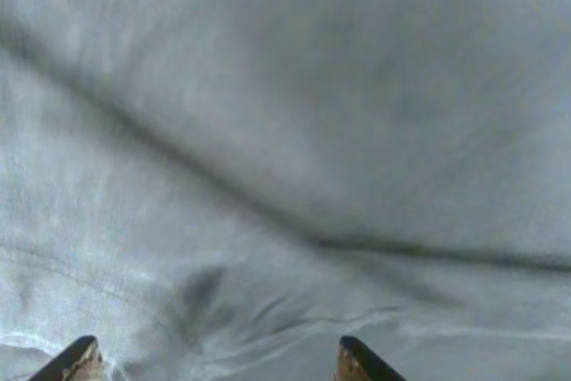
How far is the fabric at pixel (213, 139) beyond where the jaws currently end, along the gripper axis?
6.3 cm in the pointing direction.

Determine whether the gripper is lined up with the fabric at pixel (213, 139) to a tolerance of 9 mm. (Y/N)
N

